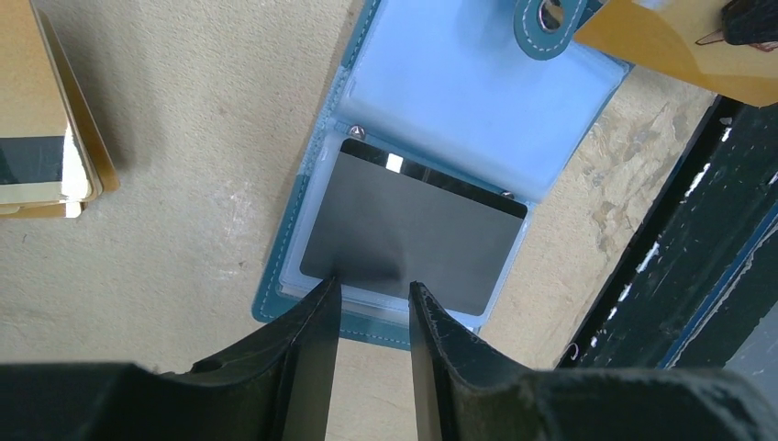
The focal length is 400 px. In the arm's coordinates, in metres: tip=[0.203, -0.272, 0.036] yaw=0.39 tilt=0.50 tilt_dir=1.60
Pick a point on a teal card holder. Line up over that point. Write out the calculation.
Teal card holder: at (447, 100)
Going straight down, the gripper lands at: (371, 281)
Offset right in the picture ≈ 0.030 m
Offset up in the picture ≈ 0.067 m
Picture right, in the arm's axes = (cos(yaw), sin(yaw)) = (cos(0.39), sin(0.39)) = (0.925, 0.380)
Picture up, in the arm's axes = (-sin(yaw), cos(yaw)) = (-0.380, 0.925)
Move = offset right · picture right + offset up · picture up = 0.030 · (0.925, 0.380) + 0.067 · (-0.380, 0.925) = (0.002, 0.073) m
Target = tip + move = (0.203, -0.272) + (0.002, 0.073) = (0.205, -0.199) m
Length of the move = √(0.002² + 0.073²) = 0.073 m
Lined up to begin with (within 0.02 m)? 0.073 ≥ 0.02, so no
